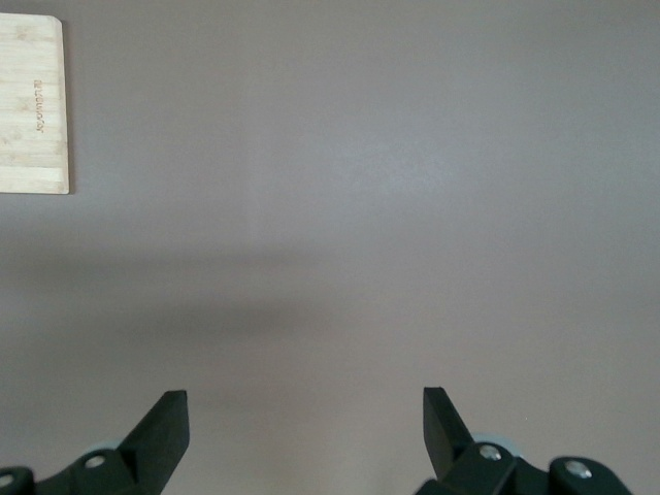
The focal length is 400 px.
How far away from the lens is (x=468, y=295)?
0.608m

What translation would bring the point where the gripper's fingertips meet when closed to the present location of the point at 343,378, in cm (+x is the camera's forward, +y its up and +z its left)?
(45.9, -14.3, -2.8)

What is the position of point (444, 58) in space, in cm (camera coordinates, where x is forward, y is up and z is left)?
(56.3, 27.1, -16.0)

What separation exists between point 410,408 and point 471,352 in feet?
0.431

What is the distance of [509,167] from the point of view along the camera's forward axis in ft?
1.916

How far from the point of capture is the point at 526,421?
635mm

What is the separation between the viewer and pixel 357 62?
563 millimetres

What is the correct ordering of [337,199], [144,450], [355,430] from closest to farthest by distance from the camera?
[144,450] → [337,199] → [355,430]

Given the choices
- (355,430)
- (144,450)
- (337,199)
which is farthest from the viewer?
(355,430)

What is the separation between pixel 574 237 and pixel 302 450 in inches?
21.14

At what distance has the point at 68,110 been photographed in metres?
0.566

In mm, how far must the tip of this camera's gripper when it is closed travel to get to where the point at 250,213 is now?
453

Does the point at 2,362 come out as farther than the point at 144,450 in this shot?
Yes

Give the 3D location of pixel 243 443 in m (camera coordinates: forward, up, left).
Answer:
(0.634, -0.312, 0.142)

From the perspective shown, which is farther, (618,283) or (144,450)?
(618,283)

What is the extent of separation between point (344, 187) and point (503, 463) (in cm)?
50.7

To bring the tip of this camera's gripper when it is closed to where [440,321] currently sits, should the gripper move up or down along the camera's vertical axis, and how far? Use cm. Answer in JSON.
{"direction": "down", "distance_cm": 5.1}

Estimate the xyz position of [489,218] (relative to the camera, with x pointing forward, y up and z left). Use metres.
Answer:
(0.593, 0.046, -0.234)

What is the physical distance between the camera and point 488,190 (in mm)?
588

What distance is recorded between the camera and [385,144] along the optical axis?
57.8 cm

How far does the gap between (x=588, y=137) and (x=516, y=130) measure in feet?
0.355

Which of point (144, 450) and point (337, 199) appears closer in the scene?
point (144, 450)

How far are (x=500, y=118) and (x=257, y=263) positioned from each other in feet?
1.360

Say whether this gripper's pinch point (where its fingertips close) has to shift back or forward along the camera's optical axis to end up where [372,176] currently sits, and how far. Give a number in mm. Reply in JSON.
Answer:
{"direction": "forward", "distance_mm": 420}

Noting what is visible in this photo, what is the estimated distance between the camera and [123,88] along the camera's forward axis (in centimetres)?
56.3

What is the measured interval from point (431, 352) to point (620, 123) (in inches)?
17.22

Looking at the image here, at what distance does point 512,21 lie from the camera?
1.831ft
